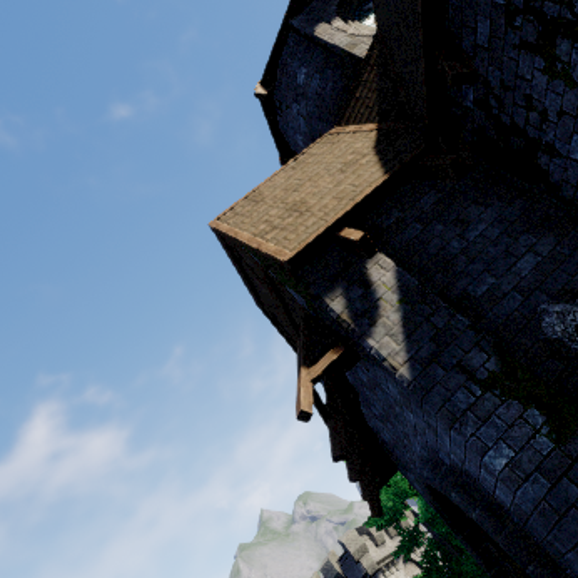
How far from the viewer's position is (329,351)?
6316 millimetres

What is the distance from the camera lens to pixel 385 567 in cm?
4584

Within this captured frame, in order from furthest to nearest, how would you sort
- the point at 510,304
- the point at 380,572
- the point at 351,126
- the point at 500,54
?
the point at 380,572
the point at 351,126
the point at 510,304
the point at 500,54

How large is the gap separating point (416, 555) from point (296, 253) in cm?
5006

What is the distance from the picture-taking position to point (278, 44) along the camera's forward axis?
1143 centimetres

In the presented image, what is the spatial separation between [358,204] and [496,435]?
9.70 ft

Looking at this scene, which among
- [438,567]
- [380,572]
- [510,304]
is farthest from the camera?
[380,572]

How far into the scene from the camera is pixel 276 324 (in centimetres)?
1207

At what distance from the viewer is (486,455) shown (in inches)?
204

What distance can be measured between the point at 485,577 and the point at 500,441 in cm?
1383

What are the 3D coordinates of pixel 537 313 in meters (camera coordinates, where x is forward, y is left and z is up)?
(5.91, -2.75, -0.22)

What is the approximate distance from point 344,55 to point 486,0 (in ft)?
18.3

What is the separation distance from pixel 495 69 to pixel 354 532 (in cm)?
4530

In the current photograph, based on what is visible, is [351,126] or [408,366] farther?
[351,126]

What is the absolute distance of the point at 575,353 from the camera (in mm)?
5545

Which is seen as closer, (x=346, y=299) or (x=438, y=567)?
(x=346, y=299)

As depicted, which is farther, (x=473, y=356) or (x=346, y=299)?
(x=346, y=299)

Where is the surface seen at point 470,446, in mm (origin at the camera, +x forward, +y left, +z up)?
(5283, -1738, -1443)

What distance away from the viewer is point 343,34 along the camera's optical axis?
10481 mm

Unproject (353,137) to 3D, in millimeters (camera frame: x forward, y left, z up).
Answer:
(9089, -1165, 2701)

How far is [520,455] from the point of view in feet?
16.8

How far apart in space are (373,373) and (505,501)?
1.88 metres

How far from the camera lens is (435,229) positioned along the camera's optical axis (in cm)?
676
